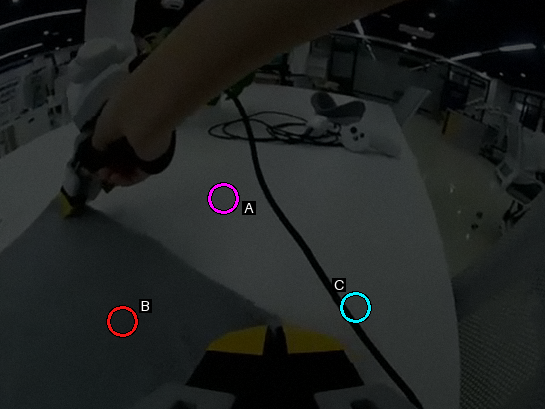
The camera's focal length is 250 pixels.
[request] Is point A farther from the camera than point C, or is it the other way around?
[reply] Point A.
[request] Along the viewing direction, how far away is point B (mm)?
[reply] 149mm.
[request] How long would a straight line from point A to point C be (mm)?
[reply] 200mm.
